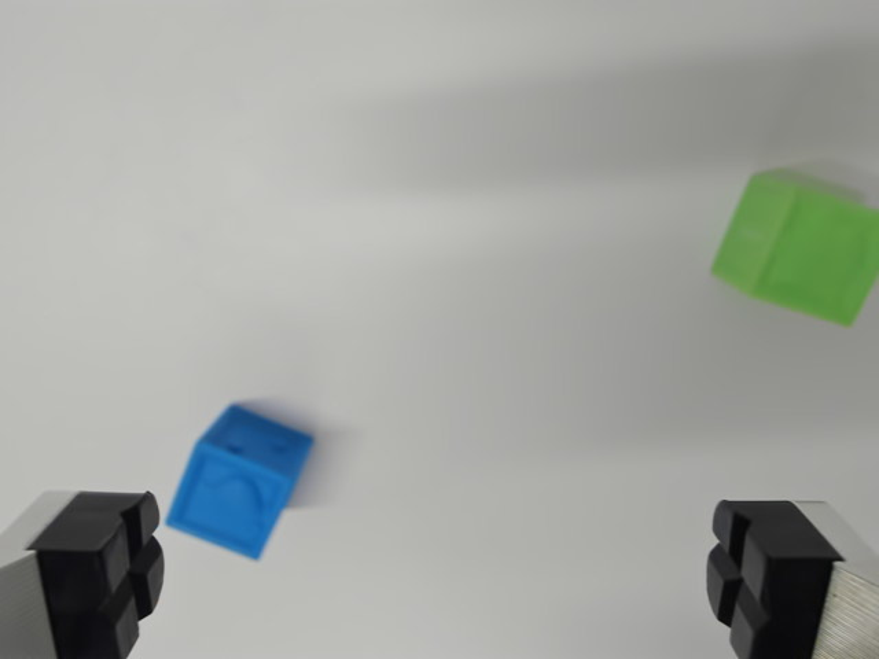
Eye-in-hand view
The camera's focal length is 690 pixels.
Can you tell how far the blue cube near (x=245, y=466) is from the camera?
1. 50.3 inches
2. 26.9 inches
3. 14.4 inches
3.
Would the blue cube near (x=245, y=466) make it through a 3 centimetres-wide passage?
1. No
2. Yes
1.
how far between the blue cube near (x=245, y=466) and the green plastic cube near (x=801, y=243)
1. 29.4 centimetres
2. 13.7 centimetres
1.
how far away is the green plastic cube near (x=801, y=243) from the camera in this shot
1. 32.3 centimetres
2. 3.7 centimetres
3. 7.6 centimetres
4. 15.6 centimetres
1.
